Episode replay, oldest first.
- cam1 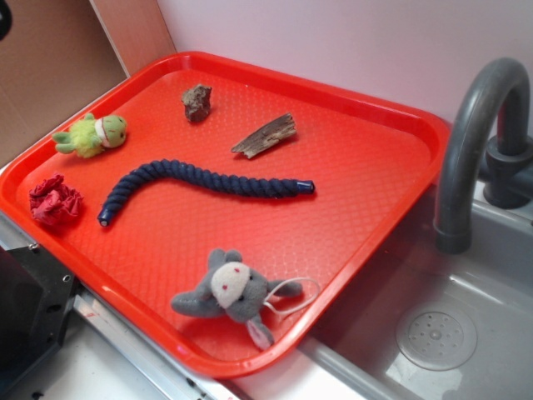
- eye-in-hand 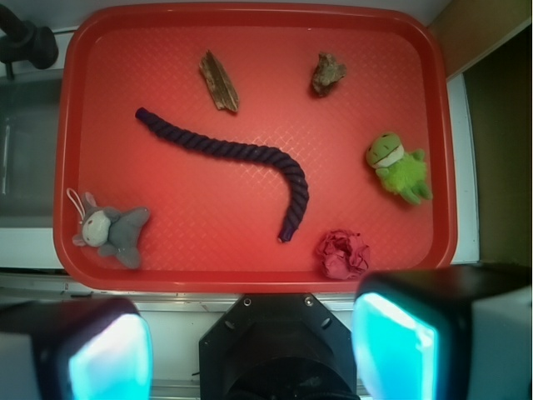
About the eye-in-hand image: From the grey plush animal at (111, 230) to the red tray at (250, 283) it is 0.139 m.
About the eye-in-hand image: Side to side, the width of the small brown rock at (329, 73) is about 0.026 m.
